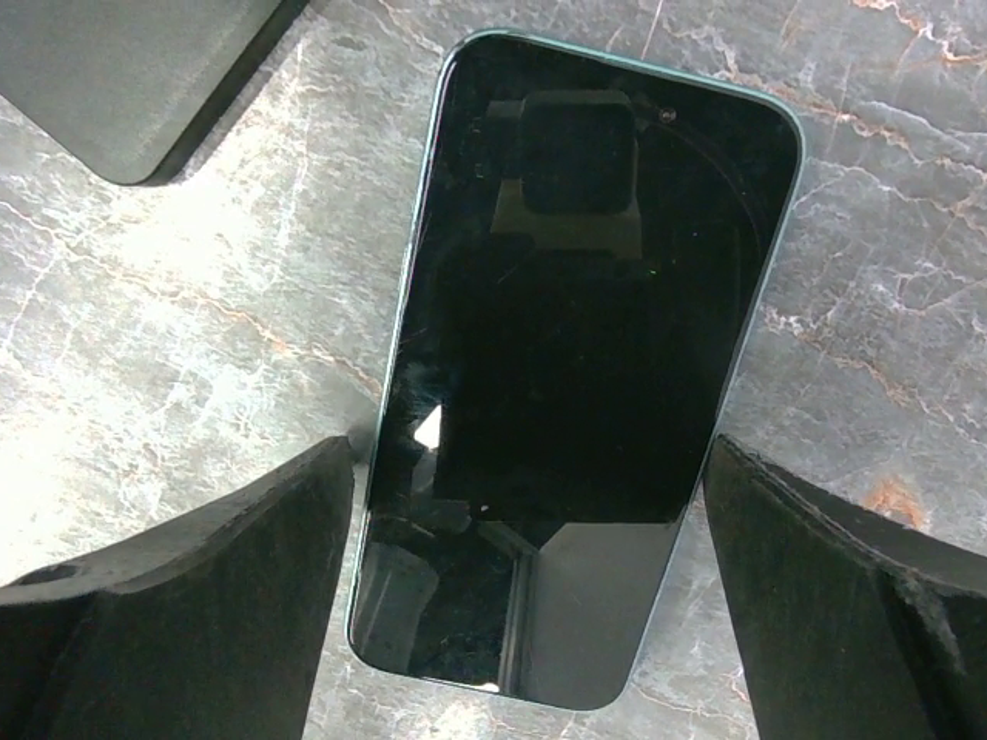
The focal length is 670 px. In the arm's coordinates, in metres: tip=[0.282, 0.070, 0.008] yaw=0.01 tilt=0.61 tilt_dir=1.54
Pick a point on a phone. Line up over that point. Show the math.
Phone: at (608, 181)
Spot straight below the gripper: (527, 447)
Error right in the picture ≈ 0.016 m
Error up in the picture ≈ 0.058 m
Picture right, in the arm's axes = (cos(yaw), sin(yaw)) = (cos(0.01), sin(0.01)) = (1.000, 0.010)
Picture up, in the arm's axes = (-sin(yaw), cos(yaw)) = (-0.010, 1.000)
Move = error right × picture right + error up × picture up = 0.016 × (1.000, 0.010) + 0.058 × (-0.010, 1.000) = (0.015, 0.058) m
Goal = tip + move = (0.282, 0.070) + (0.015, 0.058) = (0.297, 0.128) m
Distance to move = √(0.015² + 0.058²) = 0.060 m
Lined up before the move (within 0.02 m)? 0.060 ≥ 0.02, so no
